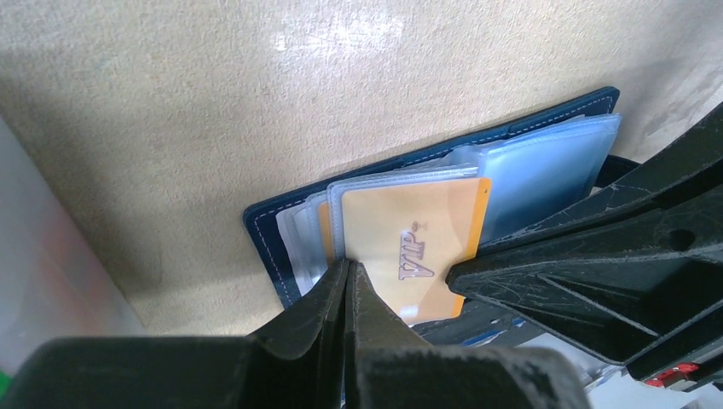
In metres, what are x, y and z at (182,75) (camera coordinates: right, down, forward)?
(-0.044, -0.031, 0.086)

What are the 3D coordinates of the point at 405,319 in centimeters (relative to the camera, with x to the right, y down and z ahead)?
(1.8, 5.4, 17.7)

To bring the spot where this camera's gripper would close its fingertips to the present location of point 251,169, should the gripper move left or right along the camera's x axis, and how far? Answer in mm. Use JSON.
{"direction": "left", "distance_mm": 27}

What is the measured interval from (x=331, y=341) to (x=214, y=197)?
0.207ft

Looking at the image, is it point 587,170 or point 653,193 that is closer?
point 653,193

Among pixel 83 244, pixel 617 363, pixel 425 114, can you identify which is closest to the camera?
pixel 83 244

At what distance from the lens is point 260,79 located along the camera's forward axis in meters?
0.094

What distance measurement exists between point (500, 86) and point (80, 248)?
0.455 ft

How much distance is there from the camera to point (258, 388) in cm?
3.6

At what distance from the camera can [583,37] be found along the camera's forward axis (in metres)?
0.128

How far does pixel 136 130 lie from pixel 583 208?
0.153m

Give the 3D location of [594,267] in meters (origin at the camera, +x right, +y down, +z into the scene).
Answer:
(0.086, 0.023, 0.138)

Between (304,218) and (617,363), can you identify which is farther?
(617,363)

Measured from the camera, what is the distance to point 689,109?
19.3cm

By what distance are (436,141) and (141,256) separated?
4.16 inches

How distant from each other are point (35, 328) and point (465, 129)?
0.427 ft

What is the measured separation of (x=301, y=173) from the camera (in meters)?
0.119

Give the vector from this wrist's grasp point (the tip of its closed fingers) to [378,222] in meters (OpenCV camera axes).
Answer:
(0.012, -0.019, -0.012)

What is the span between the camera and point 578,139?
0.477 ft

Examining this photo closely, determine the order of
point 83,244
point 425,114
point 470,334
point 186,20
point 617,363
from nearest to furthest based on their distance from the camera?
point 186,20, point 83,244, point 425,114, point 617,363, point 470,334

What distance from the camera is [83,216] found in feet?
0.323

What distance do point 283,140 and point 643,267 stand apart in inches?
5.39

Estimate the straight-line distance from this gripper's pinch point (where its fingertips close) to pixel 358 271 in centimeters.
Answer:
2.3

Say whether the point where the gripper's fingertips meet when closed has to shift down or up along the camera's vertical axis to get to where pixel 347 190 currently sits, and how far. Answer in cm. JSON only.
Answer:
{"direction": "up", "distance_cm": 3.0}

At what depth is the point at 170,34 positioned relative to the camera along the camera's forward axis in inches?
3.13

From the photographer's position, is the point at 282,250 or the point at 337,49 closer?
the point at 337,49

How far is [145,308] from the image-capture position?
130mm
